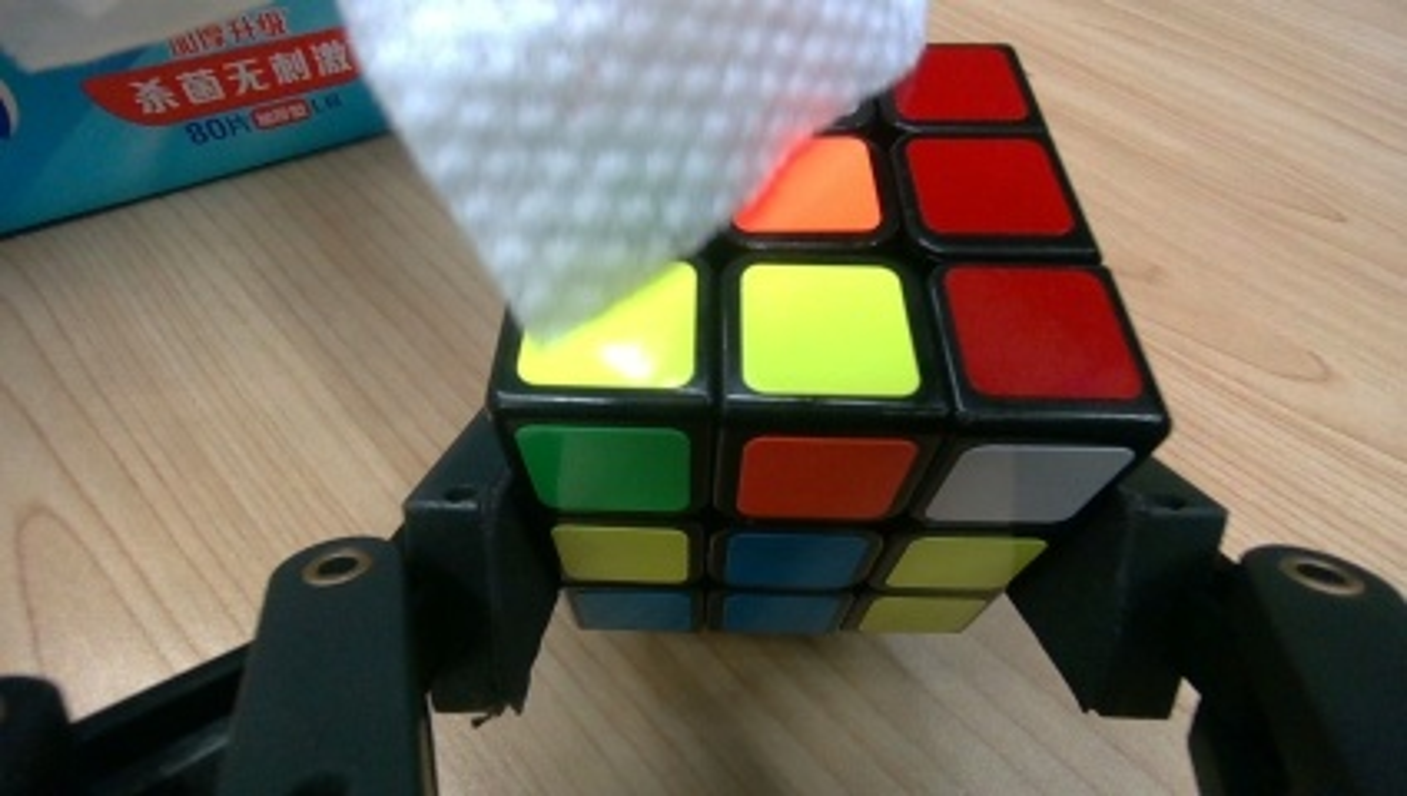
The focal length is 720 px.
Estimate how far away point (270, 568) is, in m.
0.13
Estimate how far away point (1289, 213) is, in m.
0.20
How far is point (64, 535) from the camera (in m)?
0.13
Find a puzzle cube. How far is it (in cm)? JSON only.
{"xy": [821, 353], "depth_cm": 5.5}
